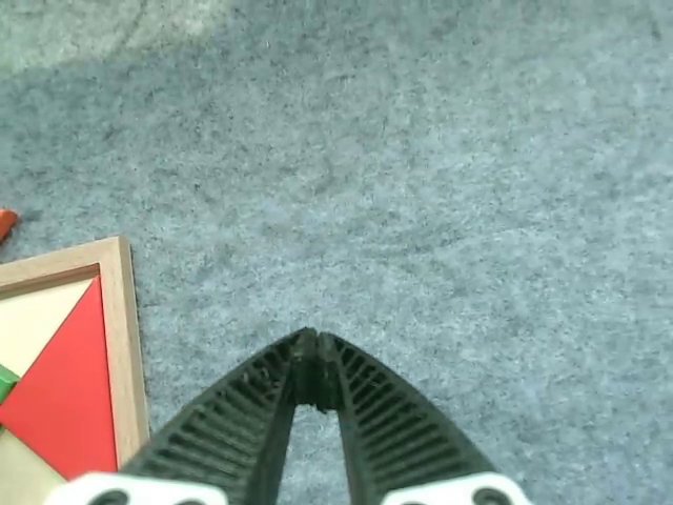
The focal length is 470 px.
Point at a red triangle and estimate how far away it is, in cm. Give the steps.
Location: (57, 410)
Endpoints: (15, 384), (109, 375)
Size in pixels = √((109 - 15)² + (384 - 375)²) = 94 px
Actual size ≈ 3.9 cm
Distance = focal length · actual size / size in pixels = 470 · 3.9 / 94 = 19.5 cm
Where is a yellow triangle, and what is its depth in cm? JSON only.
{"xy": [32, 316], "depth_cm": 20.5}
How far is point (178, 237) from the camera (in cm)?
20.9
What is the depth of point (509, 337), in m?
0.182
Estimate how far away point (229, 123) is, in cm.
22.1
